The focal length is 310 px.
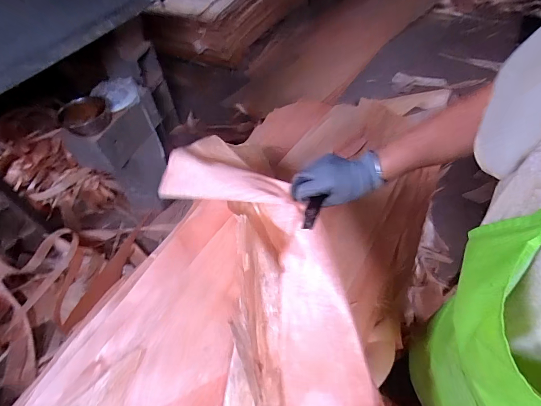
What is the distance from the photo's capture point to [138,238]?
4.972 feet

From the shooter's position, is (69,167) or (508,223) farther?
(69,167)

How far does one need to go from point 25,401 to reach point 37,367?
2.585 feet

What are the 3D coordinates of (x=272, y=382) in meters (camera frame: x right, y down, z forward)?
(0.003, 0.297, 0.514)

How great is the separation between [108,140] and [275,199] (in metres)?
1.08

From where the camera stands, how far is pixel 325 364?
0.48 meters

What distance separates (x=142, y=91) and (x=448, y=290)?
154.0 cm

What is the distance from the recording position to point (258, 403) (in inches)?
18.93

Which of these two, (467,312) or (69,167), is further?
(69,167)

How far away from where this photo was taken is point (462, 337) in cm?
28.4

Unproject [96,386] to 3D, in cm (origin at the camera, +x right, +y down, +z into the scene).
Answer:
(-29.6, 31.2, 52.7)

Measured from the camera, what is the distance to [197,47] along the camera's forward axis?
225.1 cm

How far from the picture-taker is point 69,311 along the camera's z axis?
1309 mm

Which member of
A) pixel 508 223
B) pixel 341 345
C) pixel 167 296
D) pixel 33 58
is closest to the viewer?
pixel 508 223

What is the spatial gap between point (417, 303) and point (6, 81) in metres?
1.70

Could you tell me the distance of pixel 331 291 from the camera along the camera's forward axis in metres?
0.49

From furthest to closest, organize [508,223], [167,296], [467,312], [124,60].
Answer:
1. [124,60]
2. [167,296]
3. [467,312]
4. [508,223]

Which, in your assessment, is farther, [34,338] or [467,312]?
[34,338]

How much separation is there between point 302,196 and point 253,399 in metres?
0.32

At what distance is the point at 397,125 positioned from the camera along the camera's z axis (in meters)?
0.91

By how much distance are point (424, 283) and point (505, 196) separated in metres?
1.08

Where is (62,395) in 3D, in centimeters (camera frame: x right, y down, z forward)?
(-36.6, 33.9, 54.6)

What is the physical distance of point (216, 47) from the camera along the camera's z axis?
2.06m
